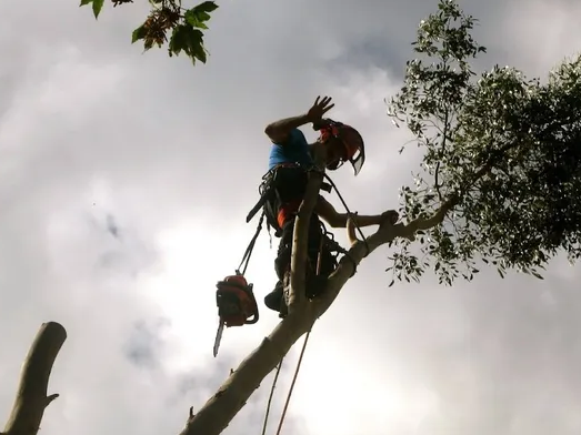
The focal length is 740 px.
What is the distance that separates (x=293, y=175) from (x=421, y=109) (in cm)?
499

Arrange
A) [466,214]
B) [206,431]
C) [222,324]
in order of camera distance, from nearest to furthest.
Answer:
[206,431]
[222,324]
[466,214]

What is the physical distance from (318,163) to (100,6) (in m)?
2.85

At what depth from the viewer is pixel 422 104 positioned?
11.0 m

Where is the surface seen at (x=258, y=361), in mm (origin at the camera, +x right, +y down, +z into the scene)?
(-194, 863, 4460)

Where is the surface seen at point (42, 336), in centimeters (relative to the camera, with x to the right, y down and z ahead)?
(-138, 67, 411)

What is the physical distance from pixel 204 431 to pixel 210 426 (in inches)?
1.9

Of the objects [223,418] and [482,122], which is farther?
[482,122]

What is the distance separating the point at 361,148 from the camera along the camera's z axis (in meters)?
6.59

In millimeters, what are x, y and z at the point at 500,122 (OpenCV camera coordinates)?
(2929, -1328, 10434)

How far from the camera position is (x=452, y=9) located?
36.0 ft

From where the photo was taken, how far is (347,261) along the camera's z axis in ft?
19.4

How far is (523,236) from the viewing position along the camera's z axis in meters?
10.3

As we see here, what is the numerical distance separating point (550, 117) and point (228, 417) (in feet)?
26.0

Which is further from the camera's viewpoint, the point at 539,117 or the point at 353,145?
the point at 539,117

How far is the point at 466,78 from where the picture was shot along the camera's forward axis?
10899 millimetres

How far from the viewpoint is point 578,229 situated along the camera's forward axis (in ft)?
34.4

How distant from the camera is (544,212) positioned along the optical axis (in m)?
10.3

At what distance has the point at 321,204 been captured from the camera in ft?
23.6

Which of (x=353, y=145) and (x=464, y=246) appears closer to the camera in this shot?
(x=353, y=145)

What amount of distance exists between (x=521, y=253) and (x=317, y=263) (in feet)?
17.3

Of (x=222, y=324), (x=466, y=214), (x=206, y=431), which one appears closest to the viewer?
(x=206, y=431)

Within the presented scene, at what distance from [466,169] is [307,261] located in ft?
17.6
